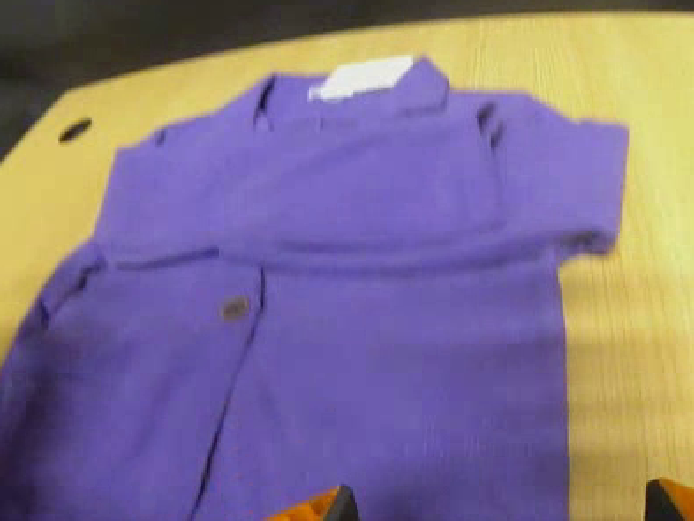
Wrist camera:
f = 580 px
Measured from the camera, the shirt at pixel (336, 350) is 31.9 cm away.
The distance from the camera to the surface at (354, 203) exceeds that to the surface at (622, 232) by 7.2 cm.
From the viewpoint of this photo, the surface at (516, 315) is 30.4 cm away.
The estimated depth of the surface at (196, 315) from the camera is 36.2 cm.
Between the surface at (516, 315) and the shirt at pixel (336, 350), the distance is 10.4 cm.
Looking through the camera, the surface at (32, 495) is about 29.5 cm away.
